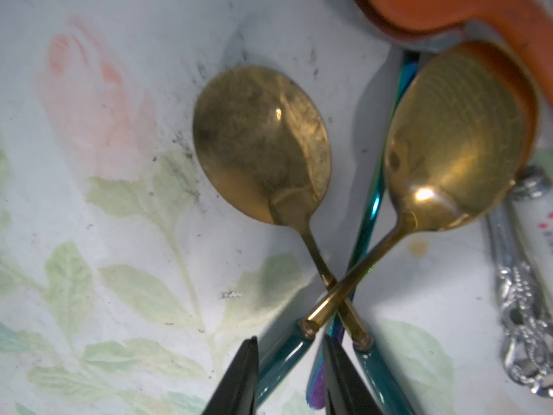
Prompt: Along the viewing direction, how far away is the floral table seen at column 57, row 215? Round it.
Response: approx. 11 cm

Prompt: Along the viewing direction, how far away is pixel column 327, row 117? Round it.
Response: approx. 7 cm

Prompt: Along the viewing direction, how far away is pixel column 93, row 380? Round it.
Response: approx. 14 cm

Prompt: Along the viewing direction, how far away is pixel column 346, row 182? Round it.
Response: approx. 8 cm

Prompt: Along the viewing direction, how far away is pixel column 141, row 315? Round it.
Response: approx. 12 cm

Prompt: Along the viewing direction, how far away is pixel column 492, row 396? Round it.
Response: approx. 10 cm

Prompt: Depth estimate for pixel column 552, row 204, please. Round it.
Response: approx. 7 cm

Prompt: What depth would a depth sensor at the camera report for pixel column 257, row 386? Round it.
Response: approx. 10 cm

